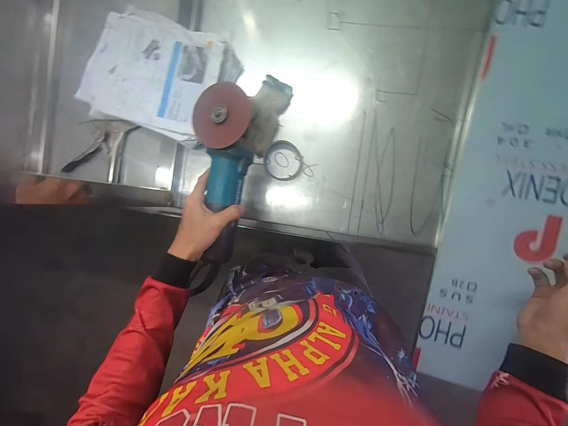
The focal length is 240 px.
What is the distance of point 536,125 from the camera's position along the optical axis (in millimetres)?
448

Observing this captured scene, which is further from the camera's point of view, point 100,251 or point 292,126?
point 100,251

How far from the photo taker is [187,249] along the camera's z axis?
1.194 feet

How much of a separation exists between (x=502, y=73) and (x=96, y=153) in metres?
0.86

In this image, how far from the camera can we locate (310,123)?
0.53m

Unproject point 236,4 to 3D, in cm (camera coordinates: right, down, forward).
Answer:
(-10.6, -46.1, 54.2)

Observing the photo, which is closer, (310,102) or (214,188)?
(214,188)

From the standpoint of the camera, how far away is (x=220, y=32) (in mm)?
541

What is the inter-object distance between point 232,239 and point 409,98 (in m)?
0.45

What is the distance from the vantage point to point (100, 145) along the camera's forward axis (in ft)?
1.89

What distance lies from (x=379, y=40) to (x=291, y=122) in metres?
0.24

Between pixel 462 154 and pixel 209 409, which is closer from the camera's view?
pixel 209 409

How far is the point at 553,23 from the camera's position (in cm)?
43.0

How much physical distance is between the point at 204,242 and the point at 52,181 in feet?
0.96

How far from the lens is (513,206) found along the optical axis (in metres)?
0.46

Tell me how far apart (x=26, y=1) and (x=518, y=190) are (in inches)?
43.15

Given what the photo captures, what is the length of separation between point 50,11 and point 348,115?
28.97 inches

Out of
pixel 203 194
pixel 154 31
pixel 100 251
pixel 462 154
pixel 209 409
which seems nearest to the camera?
pixel 209 409

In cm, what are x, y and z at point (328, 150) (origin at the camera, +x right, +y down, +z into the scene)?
(9.4, -13.5, 52.3)

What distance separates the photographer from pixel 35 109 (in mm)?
588

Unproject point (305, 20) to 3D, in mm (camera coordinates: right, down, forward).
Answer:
(46, -421, 533)

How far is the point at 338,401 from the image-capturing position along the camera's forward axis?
16.6cm

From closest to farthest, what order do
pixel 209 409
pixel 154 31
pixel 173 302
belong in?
pixel 209 409
pixel 173 302
pixel 154 31
